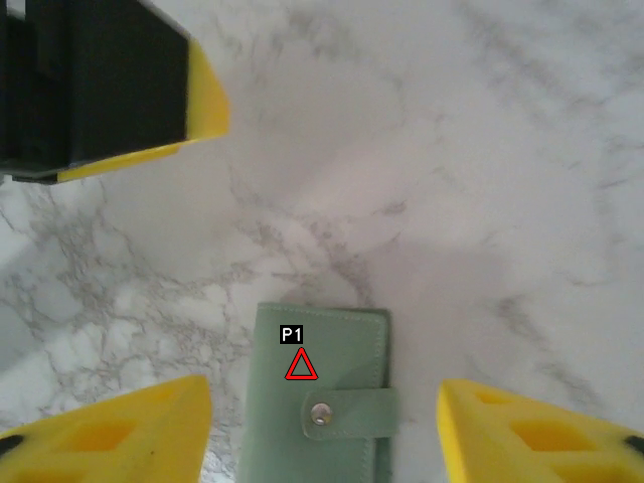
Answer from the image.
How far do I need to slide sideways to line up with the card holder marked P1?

left: 1.2 cm

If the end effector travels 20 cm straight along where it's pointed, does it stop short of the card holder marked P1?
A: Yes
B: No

B

